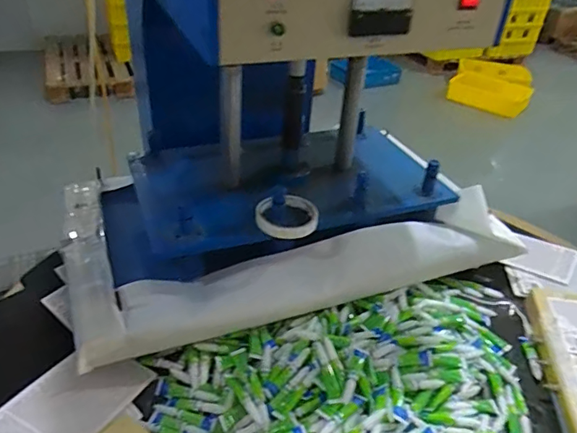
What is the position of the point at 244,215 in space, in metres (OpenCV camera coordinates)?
(-0.064, -0.001, 0.705)

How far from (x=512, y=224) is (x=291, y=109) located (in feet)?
1.723

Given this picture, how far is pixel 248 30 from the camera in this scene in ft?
1.474

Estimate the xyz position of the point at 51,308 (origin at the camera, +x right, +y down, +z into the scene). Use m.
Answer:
(-0.348, 0.135, 0.705)

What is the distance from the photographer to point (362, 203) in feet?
2.395

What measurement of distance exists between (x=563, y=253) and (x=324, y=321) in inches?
20.38

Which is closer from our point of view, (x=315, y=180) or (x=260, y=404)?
(x=260, y=404)

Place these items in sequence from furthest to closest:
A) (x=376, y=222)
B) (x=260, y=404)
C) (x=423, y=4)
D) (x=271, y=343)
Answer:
1. (x=376, y=222)
2. (x=271, y=343)
3. (x=260, y=404)
4. (x=423, y=4)

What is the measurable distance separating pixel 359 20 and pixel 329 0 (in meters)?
0.036

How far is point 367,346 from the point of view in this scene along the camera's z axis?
25.68 inches

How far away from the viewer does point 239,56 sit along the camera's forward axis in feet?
1.515

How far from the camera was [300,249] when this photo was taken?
712mm

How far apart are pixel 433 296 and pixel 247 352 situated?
1.059ft

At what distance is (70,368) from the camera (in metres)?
0.612

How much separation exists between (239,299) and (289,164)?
0.838 ft

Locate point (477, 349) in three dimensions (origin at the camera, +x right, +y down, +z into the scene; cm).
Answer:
(27.1, 19.0, 68.9)

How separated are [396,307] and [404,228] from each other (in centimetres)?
12.2

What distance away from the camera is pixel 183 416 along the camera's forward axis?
0.589m

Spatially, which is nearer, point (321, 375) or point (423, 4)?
point (423, 4)

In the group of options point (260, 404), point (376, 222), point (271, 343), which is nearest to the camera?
point (260, 404)

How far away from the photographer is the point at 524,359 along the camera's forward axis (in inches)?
27.65

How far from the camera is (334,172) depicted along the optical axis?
81.7 centimetres

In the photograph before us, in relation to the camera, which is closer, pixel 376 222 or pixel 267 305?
pixel 267 305
